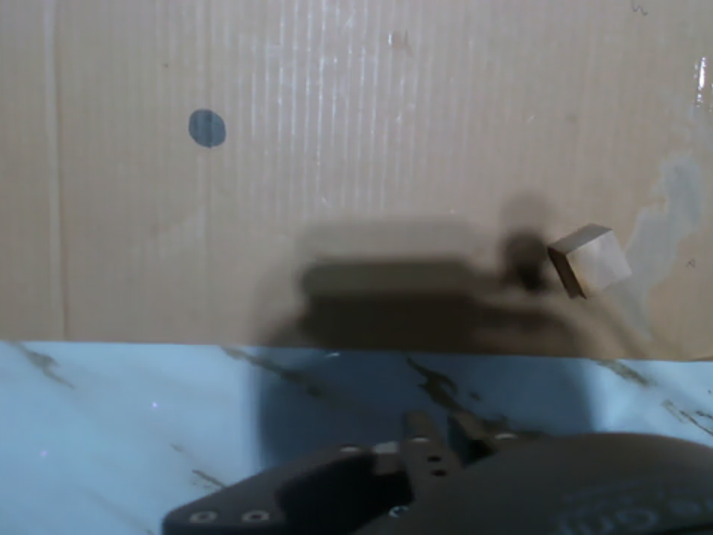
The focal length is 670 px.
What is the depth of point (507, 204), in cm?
40.7
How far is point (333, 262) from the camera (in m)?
0.412
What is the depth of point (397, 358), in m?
0.427
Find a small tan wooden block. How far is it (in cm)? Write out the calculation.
Pixel: (588, 257)
Opposite edges: (575, 232), (603, 288)
Span in pixels = √((603 - 575)² + (288 - 232)²) = 63 px
Physical span ≈ 3.7 cm
Distance = focal length × physical span / span in pixels = 670 × 3.7 / 63 = 39.3 cm
